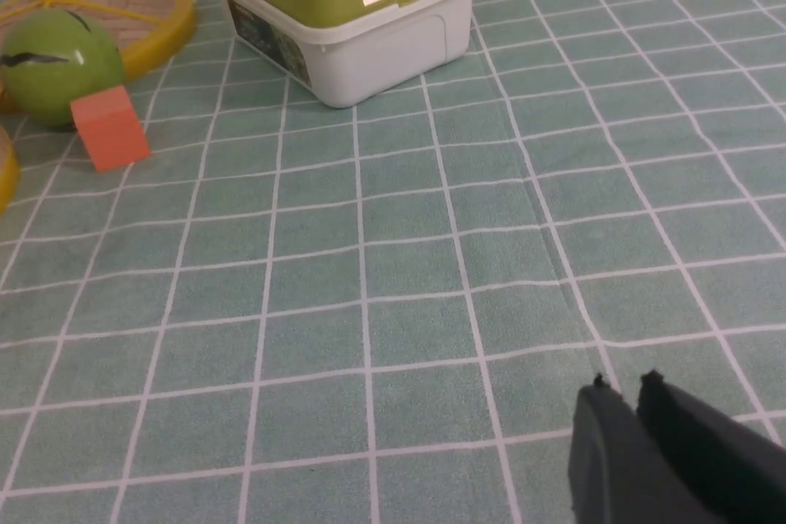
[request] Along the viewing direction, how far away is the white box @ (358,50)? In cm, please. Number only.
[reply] 42
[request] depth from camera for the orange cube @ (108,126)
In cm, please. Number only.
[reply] 41
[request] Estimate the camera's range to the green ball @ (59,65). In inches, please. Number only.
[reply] 17
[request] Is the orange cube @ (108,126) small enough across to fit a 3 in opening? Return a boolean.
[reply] true
